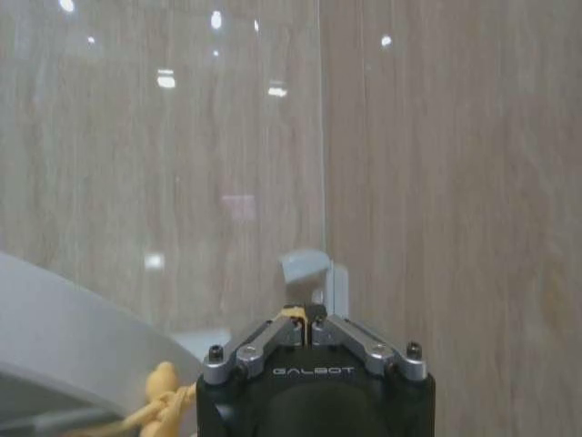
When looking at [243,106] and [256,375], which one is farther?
[243,106]

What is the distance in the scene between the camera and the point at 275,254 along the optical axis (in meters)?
0.78

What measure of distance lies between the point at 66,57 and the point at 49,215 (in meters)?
0.27

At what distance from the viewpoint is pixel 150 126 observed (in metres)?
0.70

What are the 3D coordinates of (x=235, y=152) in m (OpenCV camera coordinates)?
(-0.154, -0.140, 0.751)

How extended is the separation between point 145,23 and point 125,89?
132 millimetres

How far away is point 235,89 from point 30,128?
451mm

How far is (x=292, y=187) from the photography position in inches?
31.10

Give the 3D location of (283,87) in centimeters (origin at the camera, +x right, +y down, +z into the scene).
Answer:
(-3.3, -27.7, 78.8)

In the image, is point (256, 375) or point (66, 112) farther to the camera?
point (66, 112)

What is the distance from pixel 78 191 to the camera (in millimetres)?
656

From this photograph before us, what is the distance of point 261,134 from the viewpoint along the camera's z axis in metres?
0.77

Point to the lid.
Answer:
(82, 319)

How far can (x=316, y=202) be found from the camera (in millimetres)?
804

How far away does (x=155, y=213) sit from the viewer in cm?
69.9

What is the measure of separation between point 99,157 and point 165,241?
0.666 ft

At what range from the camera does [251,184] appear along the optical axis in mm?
762
